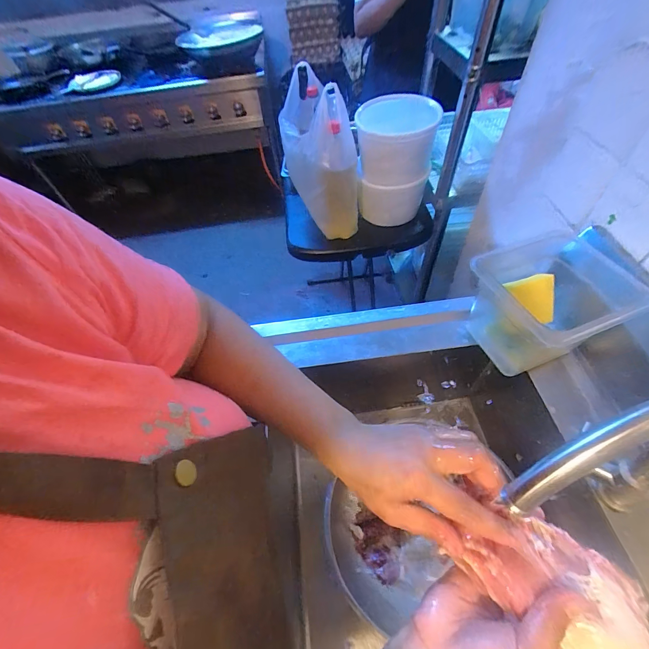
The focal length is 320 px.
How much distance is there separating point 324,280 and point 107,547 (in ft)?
5.32

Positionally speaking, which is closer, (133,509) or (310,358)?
(133,509)

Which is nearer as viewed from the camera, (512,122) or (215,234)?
(512,122)

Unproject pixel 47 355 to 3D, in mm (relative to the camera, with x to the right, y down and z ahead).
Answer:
(-132, 15, 153)

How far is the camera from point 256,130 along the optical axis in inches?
70.47

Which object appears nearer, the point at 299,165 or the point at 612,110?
the point at 612,110

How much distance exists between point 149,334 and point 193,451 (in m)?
0.09

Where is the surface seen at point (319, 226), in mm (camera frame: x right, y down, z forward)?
(-15, -292, 963)

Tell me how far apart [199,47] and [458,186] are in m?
1.45

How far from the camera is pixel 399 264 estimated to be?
1574 millimetres

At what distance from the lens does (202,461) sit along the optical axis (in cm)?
21.7

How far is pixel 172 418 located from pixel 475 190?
3.296 ft

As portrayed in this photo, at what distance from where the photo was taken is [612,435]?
0.18m

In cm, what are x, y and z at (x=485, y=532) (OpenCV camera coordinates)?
(12.3, 15.9, 24.7)

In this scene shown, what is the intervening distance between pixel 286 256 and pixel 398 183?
1.02 metres

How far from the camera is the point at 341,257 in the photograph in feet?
3.07

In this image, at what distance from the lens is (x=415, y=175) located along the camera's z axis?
82.8cm

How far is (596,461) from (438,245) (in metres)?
1.04

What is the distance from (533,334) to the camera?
454mm

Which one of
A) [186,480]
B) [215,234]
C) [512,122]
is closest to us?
[186,480]

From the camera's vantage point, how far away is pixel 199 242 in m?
1.84

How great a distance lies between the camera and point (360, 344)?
1.783ft

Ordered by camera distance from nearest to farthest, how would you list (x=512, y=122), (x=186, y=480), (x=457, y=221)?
(x=186, y=480), (x=512, y=122), (x=457, y=221)
